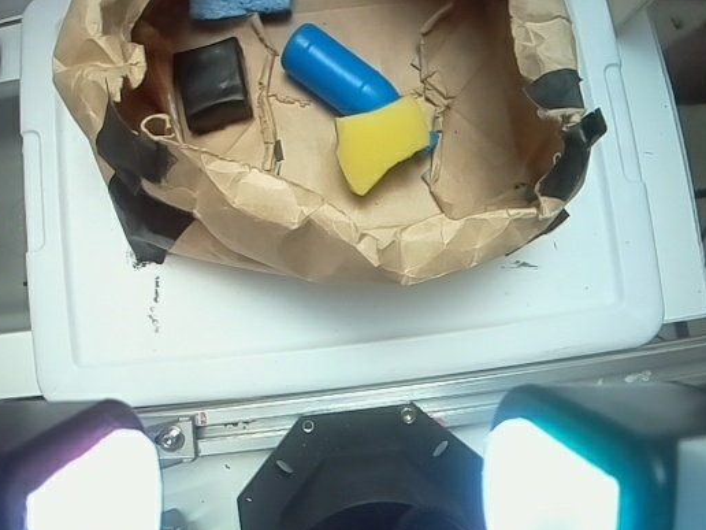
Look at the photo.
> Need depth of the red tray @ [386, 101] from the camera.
Not in frame
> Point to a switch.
Not in the image
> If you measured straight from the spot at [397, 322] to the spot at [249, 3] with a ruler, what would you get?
8 inches
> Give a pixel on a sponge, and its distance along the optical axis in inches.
[379, 143], 9 inches
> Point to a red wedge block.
Not in view
